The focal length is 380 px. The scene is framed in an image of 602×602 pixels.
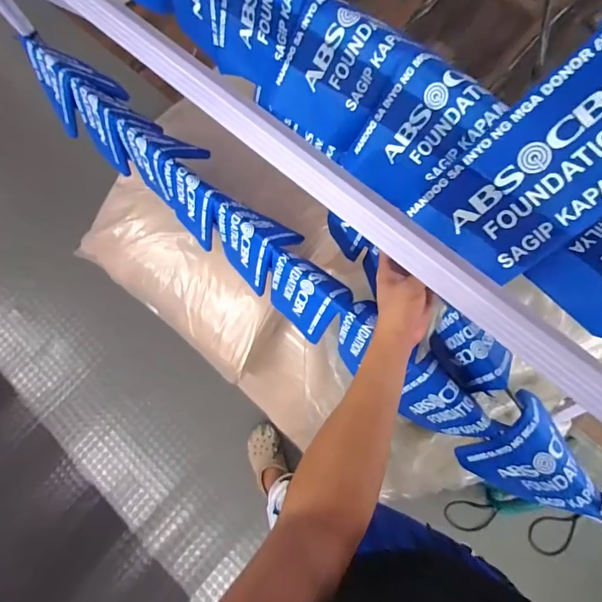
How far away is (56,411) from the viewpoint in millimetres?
1441

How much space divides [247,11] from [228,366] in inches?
30.45

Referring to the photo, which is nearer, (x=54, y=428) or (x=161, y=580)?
(x=161, y=580)

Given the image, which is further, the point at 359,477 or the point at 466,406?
the point at 466,406

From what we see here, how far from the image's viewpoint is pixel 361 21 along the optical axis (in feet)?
1.582

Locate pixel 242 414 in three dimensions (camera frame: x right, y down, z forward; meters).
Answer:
(-0.214, 0.417, 1.412)

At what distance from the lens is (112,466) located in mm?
1359

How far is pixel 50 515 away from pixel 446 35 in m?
2.434

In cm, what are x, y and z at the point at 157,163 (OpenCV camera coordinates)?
(-29.2, -28.0, 78.1)

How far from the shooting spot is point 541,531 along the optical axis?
1.182 m

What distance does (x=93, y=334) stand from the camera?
1463 millimetres

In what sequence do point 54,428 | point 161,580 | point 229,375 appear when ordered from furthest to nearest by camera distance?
point 54,428, point 161,580, point 229,375

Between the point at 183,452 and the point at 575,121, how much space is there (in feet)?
4.525

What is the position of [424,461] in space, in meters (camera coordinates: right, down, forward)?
(0.278, 0.363, 0.865)

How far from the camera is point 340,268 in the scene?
1.049 meters

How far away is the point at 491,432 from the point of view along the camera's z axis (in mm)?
602

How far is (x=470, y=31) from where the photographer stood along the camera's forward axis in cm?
164.6

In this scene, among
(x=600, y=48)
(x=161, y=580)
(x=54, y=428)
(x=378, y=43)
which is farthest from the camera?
(x=54, y=428)

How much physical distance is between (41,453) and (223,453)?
0.701 m

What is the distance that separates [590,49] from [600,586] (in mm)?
1425

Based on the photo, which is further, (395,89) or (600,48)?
(395,89)

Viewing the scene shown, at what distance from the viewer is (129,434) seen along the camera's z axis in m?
1.358

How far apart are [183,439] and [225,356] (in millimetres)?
513
